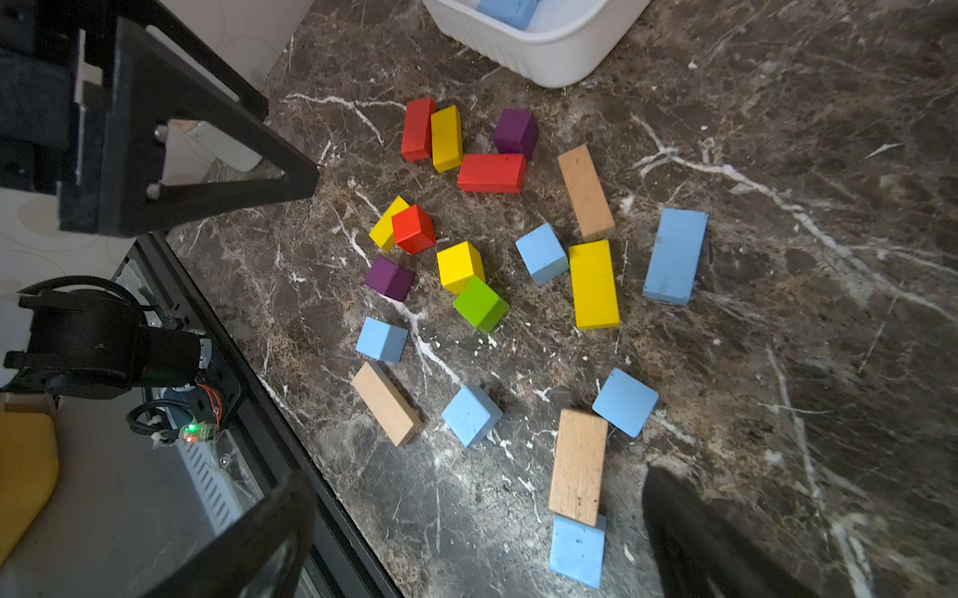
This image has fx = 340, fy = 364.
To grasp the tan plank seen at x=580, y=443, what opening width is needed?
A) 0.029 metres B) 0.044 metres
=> A
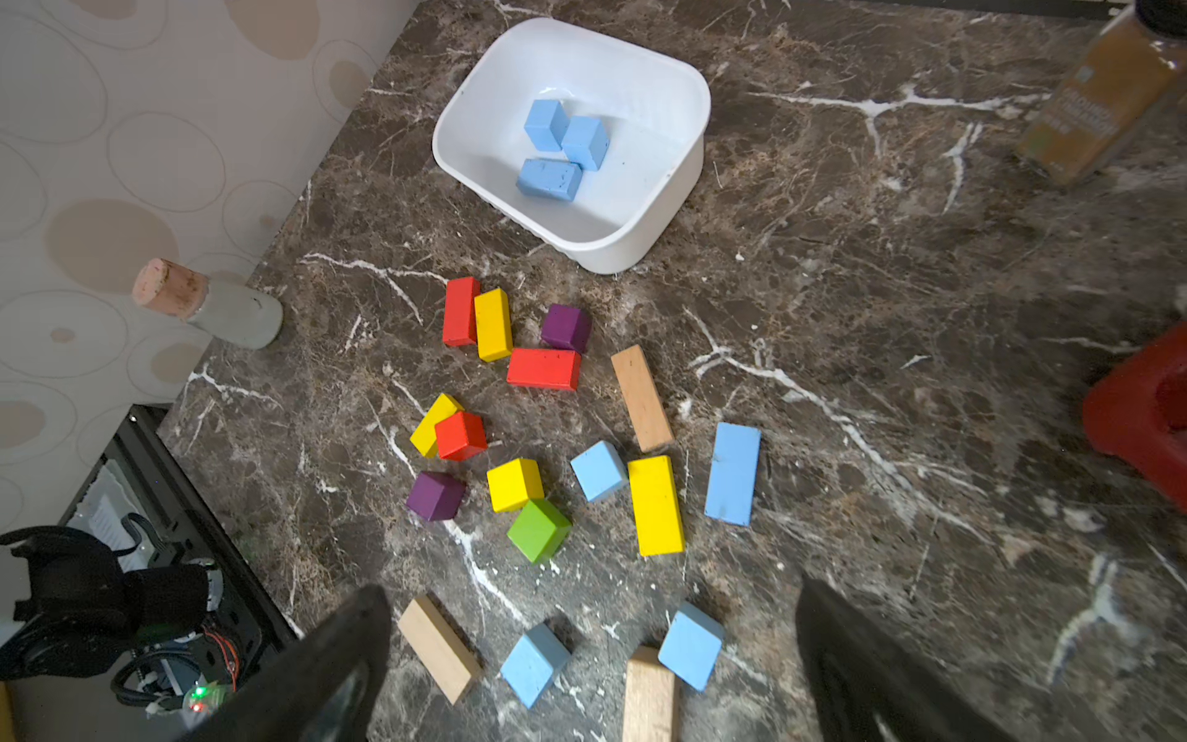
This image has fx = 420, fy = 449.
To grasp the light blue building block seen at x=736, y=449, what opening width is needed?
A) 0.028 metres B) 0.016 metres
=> A
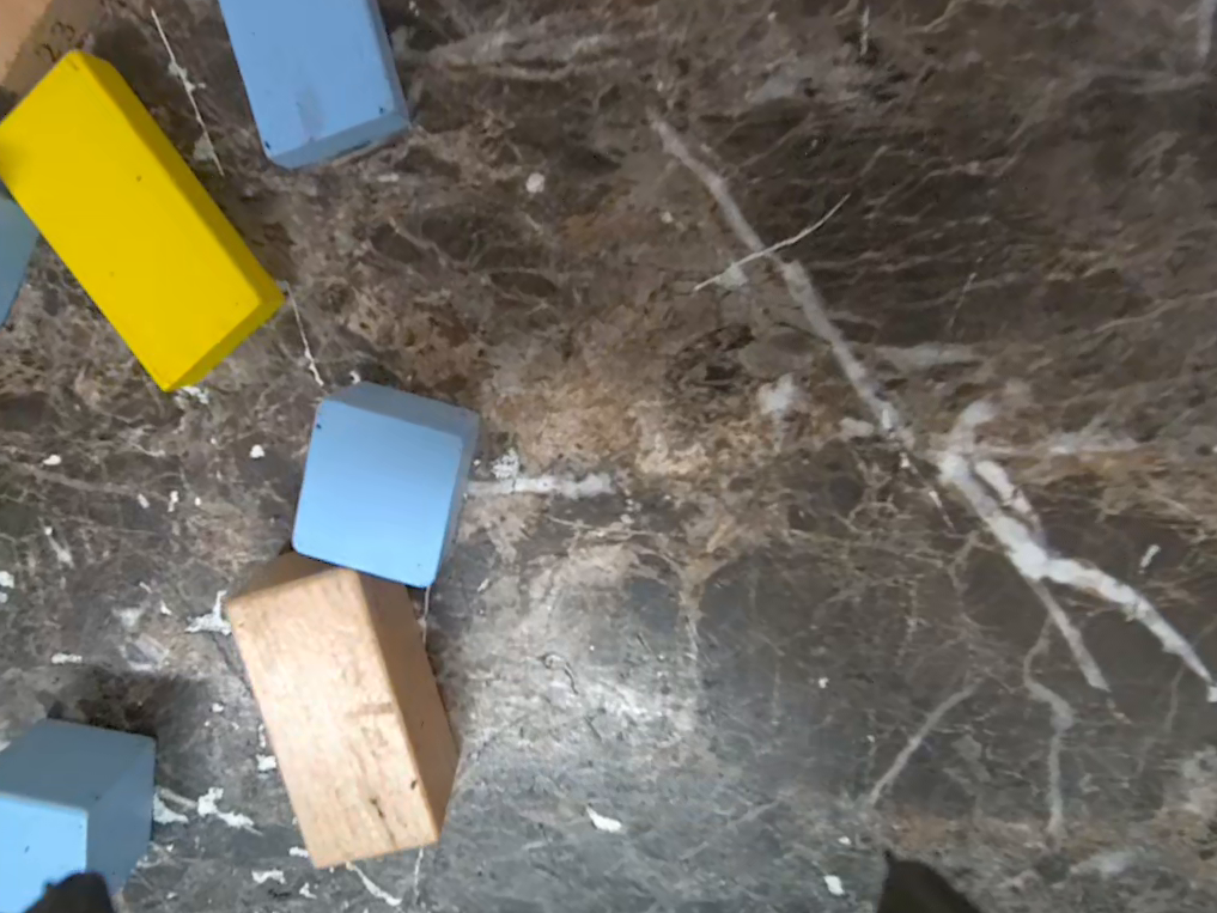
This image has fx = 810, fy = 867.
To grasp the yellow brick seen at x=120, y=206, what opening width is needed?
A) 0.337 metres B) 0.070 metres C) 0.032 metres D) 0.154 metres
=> C
